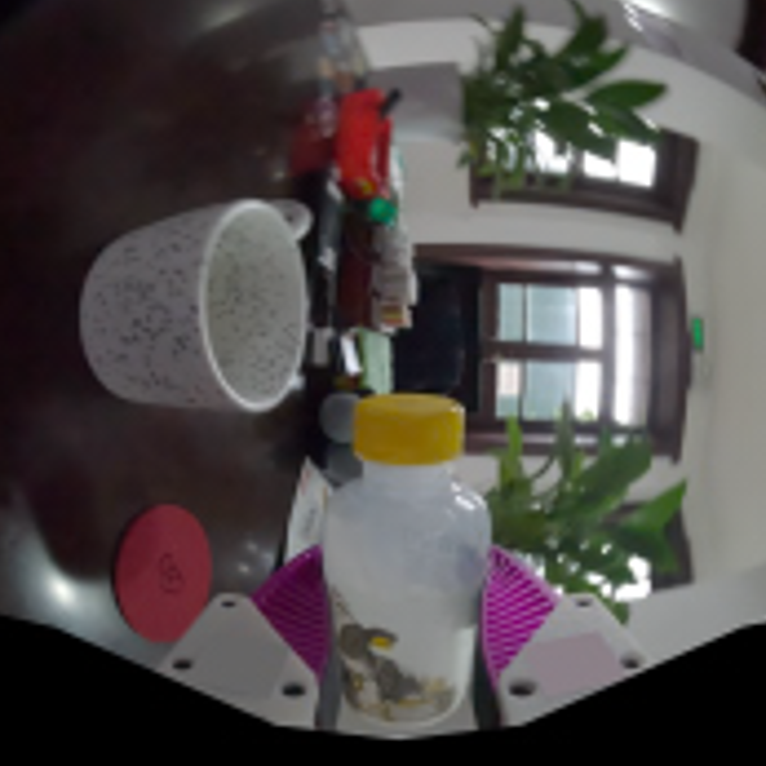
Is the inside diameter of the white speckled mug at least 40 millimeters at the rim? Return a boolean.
True
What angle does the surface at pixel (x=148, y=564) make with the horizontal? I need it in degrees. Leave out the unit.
2
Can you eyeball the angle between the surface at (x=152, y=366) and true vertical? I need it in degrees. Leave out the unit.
0
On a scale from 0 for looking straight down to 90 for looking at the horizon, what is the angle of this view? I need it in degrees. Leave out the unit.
77
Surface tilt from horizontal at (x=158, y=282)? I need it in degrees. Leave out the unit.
88
